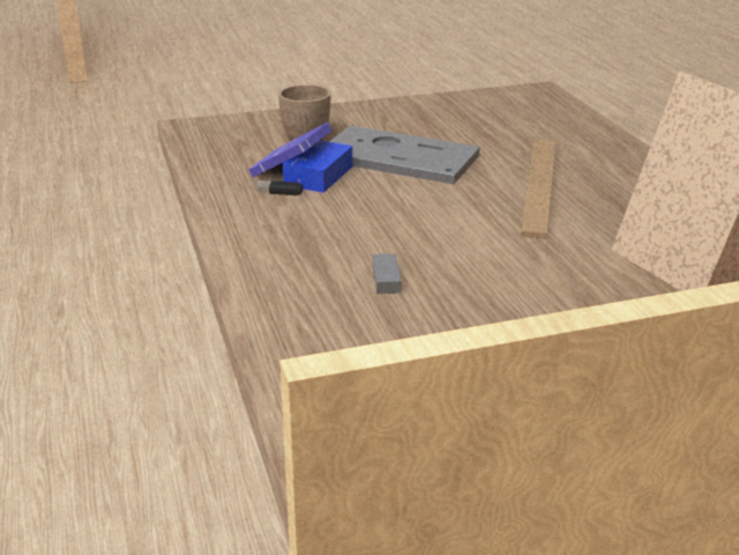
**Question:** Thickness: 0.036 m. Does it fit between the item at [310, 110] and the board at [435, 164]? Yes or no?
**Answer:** No

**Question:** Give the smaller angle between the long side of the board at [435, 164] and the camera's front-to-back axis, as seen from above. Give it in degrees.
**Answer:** 66

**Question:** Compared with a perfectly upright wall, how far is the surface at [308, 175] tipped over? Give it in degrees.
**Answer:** 1

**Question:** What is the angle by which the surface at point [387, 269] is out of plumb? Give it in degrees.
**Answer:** 90

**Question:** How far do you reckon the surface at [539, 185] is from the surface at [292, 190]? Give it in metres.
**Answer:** 0.277

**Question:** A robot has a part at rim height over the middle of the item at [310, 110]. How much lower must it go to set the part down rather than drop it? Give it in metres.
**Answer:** 0.057

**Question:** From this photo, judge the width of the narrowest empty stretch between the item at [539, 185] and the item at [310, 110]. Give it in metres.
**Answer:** 0.254

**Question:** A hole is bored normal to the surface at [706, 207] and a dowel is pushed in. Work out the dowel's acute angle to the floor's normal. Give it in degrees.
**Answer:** 73

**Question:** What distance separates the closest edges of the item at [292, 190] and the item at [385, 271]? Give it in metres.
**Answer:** 0.177

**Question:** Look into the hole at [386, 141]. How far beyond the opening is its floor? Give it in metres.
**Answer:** 0.006

